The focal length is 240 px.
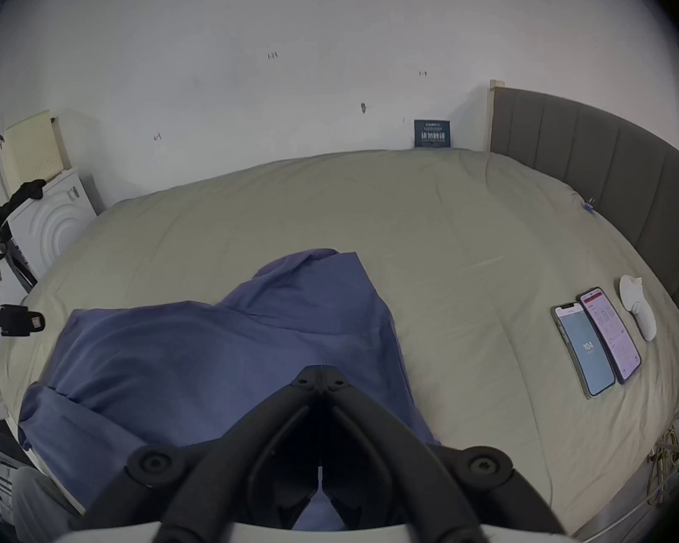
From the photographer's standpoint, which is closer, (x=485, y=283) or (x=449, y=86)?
(x=485, y=283)

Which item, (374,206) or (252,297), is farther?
(374,206)

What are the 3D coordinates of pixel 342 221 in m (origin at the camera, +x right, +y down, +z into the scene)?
(0.007, -0.095, 0.447)

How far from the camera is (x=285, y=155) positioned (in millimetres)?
946

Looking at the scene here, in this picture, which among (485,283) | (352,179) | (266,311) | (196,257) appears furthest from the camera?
(352,179)

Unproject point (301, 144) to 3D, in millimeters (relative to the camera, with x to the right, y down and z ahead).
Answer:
(-160, -546, 922)

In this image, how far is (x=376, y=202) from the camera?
1.620 feet

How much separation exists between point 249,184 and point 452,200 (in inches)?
23.28

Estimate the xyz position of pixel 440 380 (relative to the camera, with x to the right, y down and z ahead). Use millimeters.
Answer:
(105, 111, 215)

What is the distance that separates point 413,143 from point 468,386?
1027 mm

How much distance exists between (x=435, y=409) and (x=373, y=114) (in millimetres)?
1030

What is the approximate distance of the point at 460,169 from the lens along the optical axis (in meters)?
0.623

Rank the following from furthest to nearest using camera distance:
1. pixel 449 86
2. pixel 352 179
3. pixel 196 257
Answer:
pixel 449 86
pixel 352 179
pixel 196 257

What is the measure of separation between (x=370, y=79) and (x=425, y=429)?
1082 mm

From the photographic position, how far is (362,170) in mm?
667

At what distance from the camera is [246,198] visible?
0.598 metres

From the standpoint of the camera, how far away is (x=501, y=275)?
306mm

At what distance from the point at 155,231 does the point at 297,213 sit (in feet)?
1.392

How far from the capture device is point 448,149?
85.4 centimetres

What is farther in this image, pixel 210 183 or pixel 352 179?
pixel 210 183

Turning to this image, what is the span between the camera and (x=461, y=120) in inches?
33.68

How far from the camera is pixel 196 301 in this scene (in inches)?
12.46

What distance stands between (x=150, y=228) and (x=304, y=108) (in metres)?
0.743
